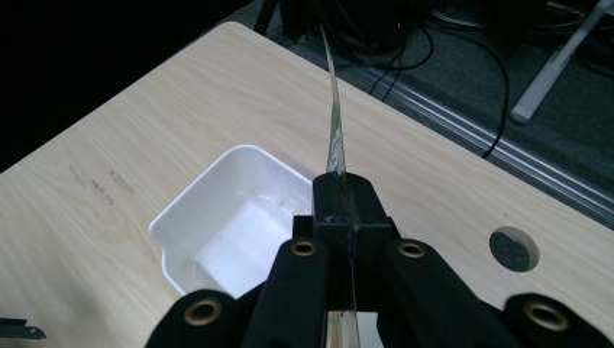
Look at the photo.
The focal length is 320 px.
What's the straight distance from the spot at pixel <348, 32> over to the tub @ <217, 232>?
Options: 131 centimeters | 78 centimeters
131 centimeters

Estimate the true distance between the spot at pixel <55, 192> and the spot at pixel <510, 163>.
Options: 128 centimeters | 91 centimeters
128 centimeters

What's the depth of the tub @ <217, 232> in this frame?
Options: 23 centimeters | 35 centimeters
35 centimeters

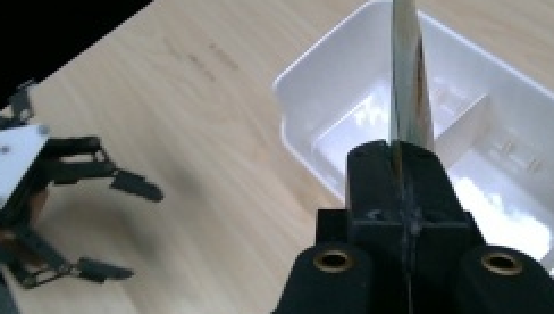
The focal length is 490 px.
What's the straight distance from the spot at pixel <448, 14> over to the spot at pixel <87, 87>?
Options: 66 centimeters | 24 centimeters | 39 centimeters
39 centimeters

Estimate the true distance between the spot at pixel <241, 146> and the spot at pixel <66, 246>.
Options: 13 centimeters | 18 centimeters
18 centimeters

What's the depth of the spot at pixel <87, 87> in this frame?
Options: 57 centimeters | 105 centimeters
57 centimeters

